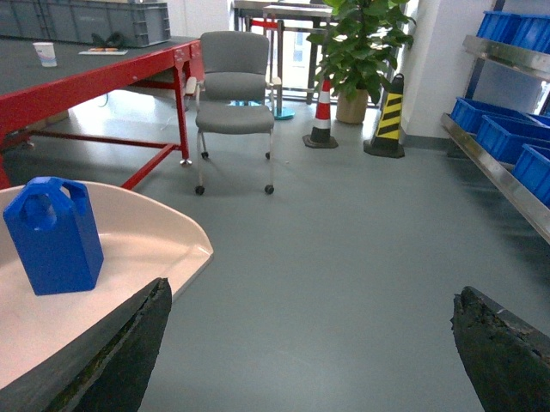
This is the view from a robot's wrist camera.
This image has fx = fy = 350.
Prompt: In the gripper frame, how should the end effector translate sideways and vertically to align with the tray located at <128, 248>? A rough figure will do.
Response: Left: 15 centimeters and down: 12 centimeters.

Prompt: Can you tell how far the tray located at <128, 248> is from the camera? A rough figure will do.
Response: 31 centimeters.

